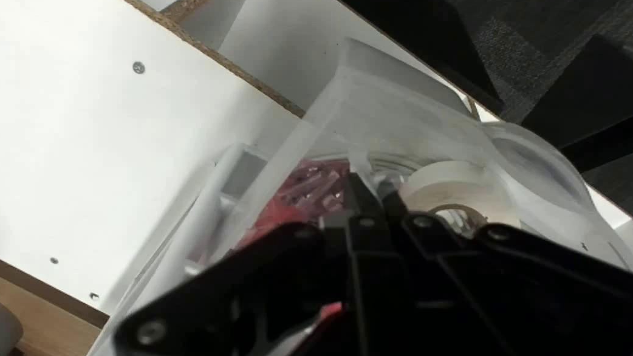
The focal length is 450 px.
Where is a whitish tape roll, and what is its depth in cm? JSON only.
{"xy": [451, 185], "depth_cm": 18.3}
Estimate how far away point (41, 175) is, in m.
0.35
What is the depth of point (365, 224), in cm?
12.4
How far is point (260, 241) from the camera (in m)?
0.12
